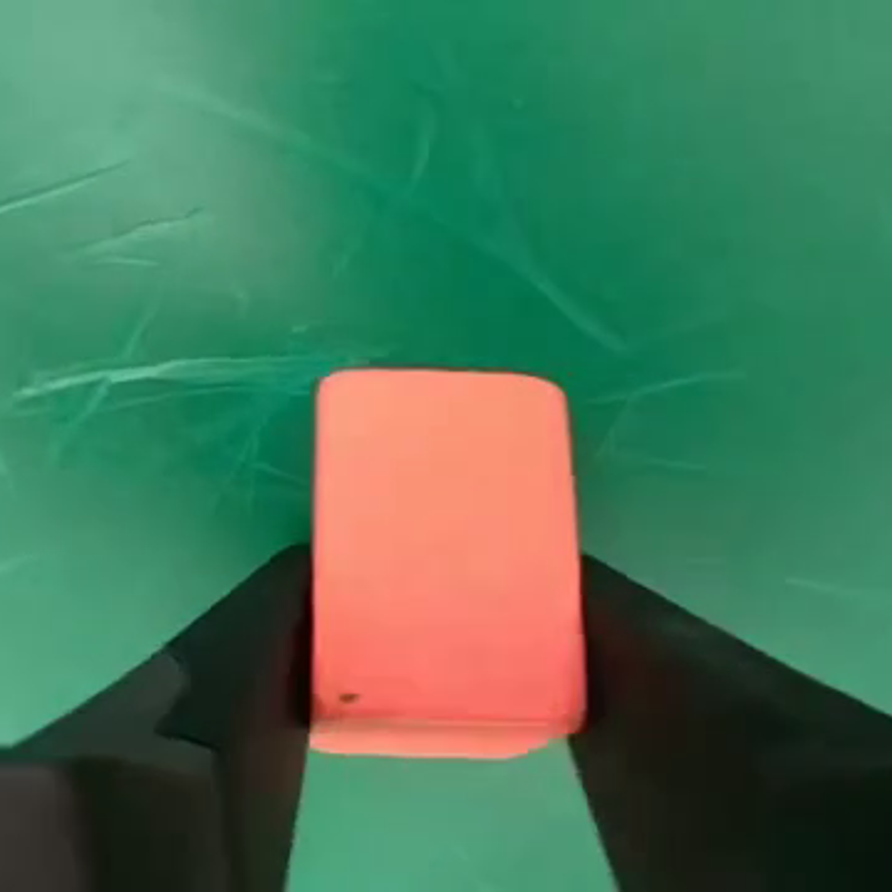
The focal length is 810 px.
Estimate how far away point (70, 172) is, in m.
0.114
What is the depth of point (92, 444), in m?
0.126
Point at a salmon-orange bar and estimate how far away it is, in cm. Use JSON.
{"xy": [444, 590], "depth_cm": 8.5}
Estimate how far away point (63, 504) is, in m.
0.129
